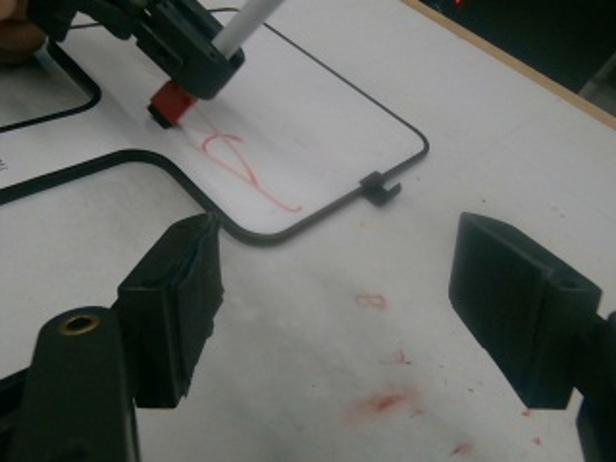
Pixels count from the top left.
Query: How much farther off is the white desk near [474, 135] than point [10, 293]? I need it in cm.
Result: 16.6 cm
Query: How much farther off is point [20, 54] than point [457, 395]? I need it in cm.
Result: 5.5 cm
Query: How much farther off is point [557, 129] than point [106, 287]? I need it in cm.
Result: 19.8 cm
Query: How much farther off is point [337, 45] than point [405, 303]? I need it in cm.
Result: 16.5 cm
